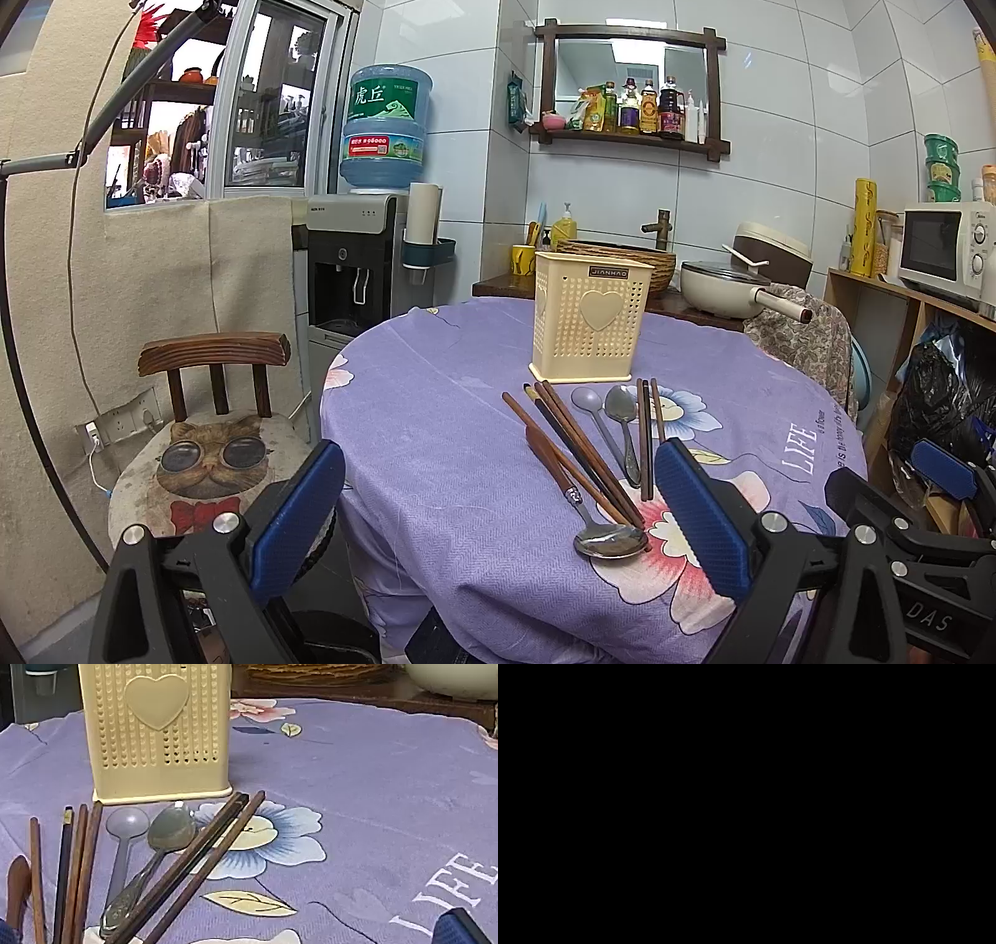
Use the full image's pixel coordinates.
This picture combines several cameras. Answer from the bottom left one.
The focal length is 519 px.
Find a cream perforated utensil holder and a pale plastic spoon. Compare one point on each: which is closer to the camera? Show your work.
Cream perforated utensil holder: pixel (156, 719), depth ~ 46.2 cm
Pale plastic spoon: pixel (125, 841), depth ~ 39.7 cm
Compare the depths: 39.7 < 46.2
Closer to the camera: pale plastic spoon
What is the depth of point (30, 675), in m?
1.079
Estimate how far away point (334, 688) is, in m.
1.030
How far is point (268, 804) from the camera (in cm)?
47.5
